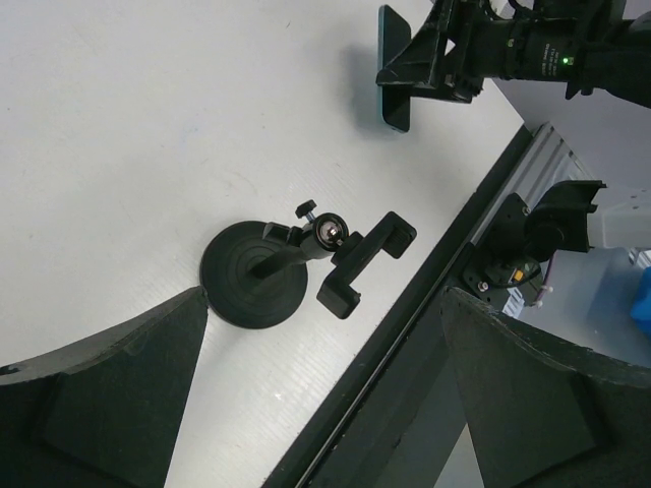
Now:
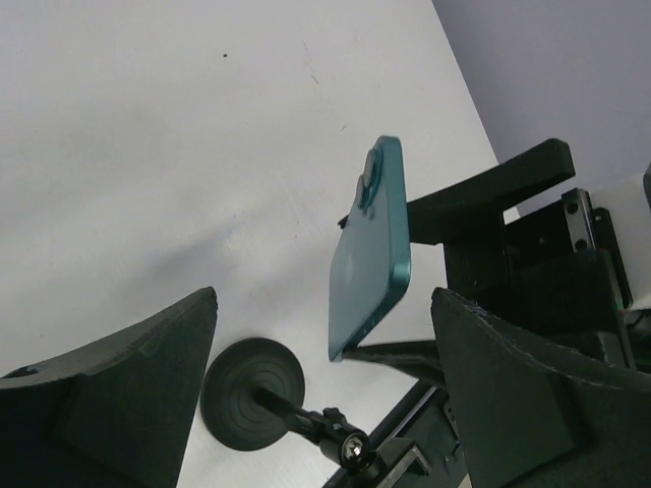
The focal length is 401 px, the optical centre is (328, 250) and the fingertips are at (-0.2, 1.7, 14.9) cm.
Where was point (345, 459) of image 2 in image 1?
[323, 242]
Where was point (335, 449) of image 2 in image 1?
[313, 239]
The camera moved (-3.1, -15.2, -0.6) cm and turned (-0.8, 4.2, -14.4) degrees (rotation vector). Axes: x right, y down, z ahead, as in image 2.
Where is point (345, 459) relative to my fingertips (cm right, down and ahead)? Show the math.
Match in image 1: (323, 242)
Lens distortion: small
Corrected for the turn = (323, 242) rotated by (0.8, -4.2, 14.4) degrees = (297, 232)
Parallax in y = 232 − 459 = -227 px
Pixels from centre = 232 − 250 = -18 px
Depth = (focal length × move down − pixels from centre × move ahead) / parallax = (401 × (-15.2) − (-18) × (-0.6)) / (-227) = (-6095.2 − 10.8) / (-227) = -6106 / (-227) = 26.9 cm
Right of the camera = (x − centre x) × depth / focal length = (345 − 328) × 26.9 / 401 = 1.1 cm
Down from the camera = (y − centre y) × depth / focal length = (459 − 250) × 26.9 / 401 = 14.0 cm
Offset = (right, down, depth) − fingertips = (1.1, 14.0, 26.9) − (-0.2, 1.7, 14.9) = (1.3, 12.3, 12.0) cm
If I closed now, would that point be between the fingertips? no
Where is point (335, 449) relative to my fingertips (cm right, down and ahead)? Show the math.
Match in image 1: (313, 239)
Lens distortion: small
Corrected for the turn = (313, 239) rotated by (0.8, -4.2, 14.4) degrees = (288, 226)
Parallax in y = 226 − 449 = -223 px
Pixels from centre = 226 − 250 = -24 px
Depth = (focal length × move down − pixels from centre × move ahead) / parallax = (401 × (-15.2) − (-24) × (-0.6)) / (-223) = (-6095.2 − 14.4) / (-223) = -6109.6 / (-223) = 27.4 cm
Right of the camera ≈ 0.5 cm
Down from the camera ≈ 13.8 cm
Offset = (right, down, depth) − fingertips = (0.5, 13.8, 27.4) − (-0.2, 1.7, 14.9) = (0.7, 12.1, 12.5) cm
If I closed now, would that point be between the fingertips? no
